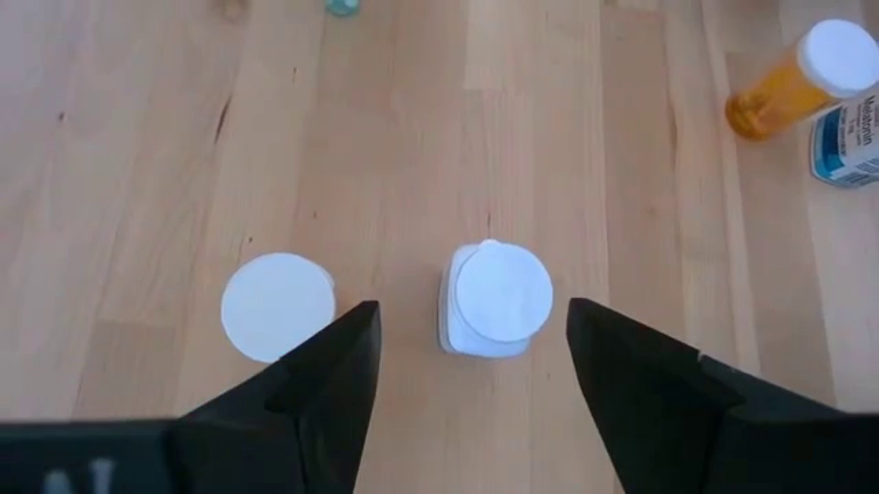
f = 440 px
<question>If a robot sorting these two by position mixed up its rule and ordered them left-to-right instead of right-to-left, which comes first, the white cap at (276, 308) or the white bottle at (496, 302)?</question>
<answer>The white cap.</answer>
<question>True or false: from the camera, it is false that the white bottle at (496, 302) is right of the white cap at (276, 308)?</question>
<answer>False.</answer>
